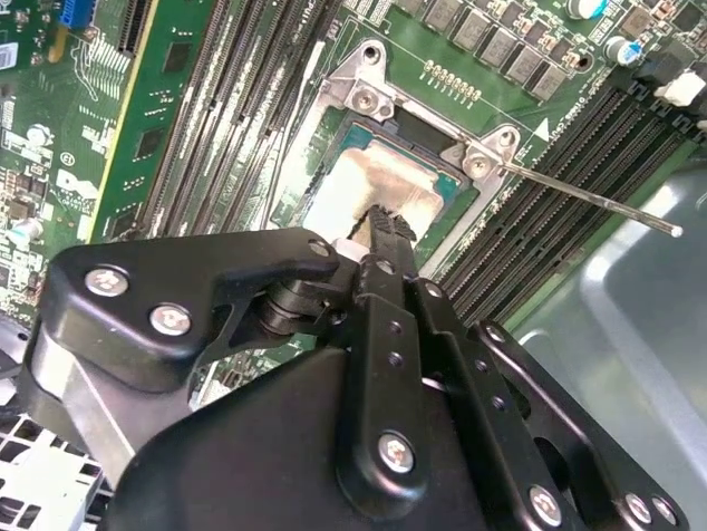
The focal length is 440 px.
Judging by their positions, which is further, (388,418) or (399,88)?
(399,88)

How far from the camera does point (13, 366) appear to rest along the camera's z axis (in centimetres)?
21.3

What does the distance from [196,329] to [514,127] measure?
13.1 centimetres

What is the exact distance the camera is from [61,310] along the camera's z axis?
0.063 metres

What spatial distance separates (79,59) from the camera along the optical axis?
14.5 cm

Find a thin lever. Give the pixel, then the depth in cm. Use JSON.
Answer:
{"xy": [587, 196], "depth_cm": 11.6}

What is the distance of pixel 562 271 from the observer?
187mm

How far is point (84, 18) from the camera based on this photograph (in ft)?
0.444

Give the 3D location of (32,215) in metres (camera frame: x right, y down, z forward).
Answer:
(-0.132, -0.020, 0.179)

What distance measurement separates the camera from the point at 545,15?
13.5cm

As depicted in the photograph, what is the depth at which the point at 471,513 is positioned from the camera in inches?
2.66

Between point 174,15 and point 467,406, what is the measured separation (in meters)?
0.121

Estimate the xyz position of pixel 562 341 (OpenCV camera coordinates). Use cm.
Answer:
(8.6, 3.1, 18.2)

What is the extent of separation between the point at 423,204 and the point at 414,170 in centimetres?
1.4

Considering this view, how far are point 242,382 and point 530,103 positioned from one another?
185mm

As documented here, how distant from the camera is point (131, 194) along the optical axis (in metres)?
0.152

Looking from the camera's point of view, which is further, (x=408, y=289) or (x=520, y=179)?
(x=520, y=179)

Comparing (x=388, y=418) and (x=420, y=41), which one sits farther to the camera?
(x=420, y=41)
